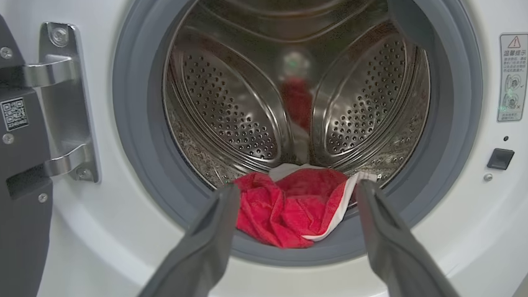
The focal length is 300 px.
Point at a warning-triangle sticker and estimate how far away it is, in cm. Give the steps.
Location: (513, 75)
Edges: (511, 121), (515, 33)
Size in the image = √((515 - 511)² + (121 - 33)²) = 88 px
Real size ≈ 8.1 cm
Distance from the camera = focal length × real size / size in the image = 300 × 8.1 / 88 = 27.6 cm
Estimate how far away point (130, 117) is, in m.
0.265
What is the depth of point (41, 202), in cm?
23.4
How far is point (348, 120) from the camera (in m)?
0.643
